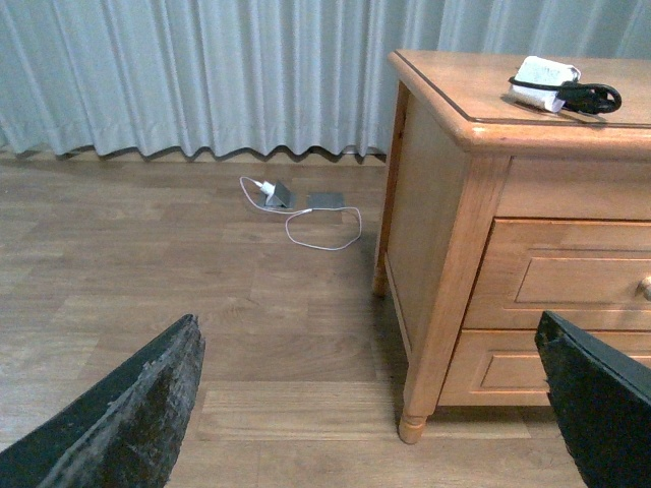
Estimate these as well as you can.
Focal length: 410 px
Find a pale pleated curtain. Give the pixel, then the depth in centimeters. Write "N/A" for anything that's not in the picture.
(204, 71), 144.7 cm
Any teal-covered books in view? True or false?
False.
